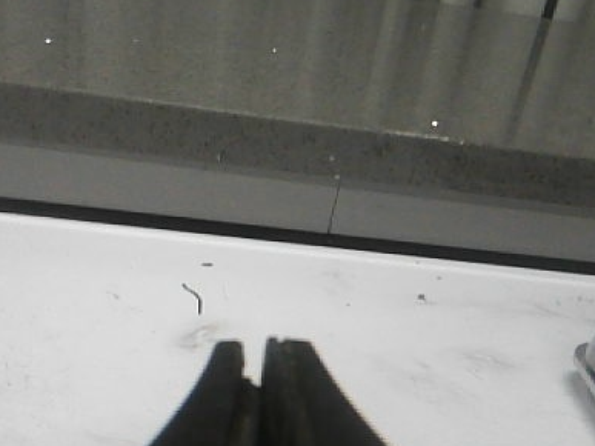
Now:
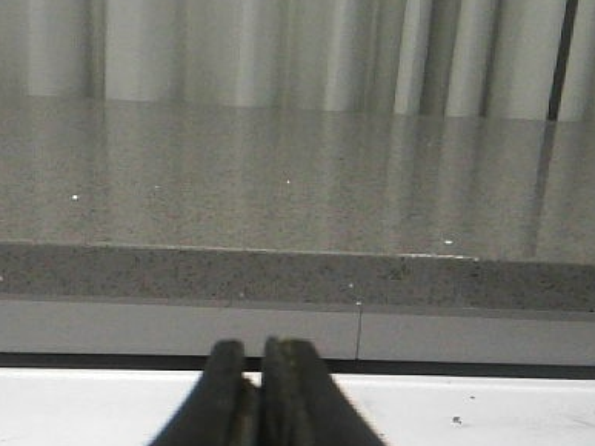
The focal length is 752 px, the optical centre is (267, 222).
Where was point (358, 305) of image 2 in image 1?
[337, 179]
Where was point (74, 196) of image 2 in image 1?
[47, 39]
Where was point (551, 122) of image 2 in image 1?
[546, 20]
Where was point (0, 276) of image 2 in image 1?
out of view
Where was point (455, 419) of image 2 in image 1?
[421, 296]
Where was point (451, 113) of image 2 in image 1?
[446, 0]
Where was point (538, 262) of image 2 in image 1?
[523, 150]
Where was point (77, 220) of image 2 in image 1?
[50, 63]
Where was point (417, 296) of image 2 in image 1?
[397, 174]
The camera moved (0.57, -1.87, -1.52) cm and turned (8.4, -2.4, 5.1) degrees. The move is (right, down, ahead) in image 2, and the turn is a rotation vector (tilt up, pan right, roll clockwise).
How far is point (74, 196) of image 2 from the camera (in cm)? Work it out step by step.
Match in image 1: (47, 39)
Lens distortion: small
Without the rotation = (47, 39) rotated by (-8.4, 2.4, -5.1) degrees = (75, 172)
Parallax in y = 172 − 196 = -24 px
Pixels from centre = 172 − 222 = -50 px
Depth = (focal length × move down − pixels from centre × move ahead) ÷ parallax = (752 × (-1.87) − (-50) × (-1.52)) ÷ (-24) = (-1406.24 − 76) ÷ (-24) = -1482.24 ÷ (-24) = 61.8 cm
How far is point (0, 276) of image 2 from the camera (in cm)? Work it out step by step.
Match in image 1: out of view, so can't triangulate
Depth by eye ≈ 52.6 cm
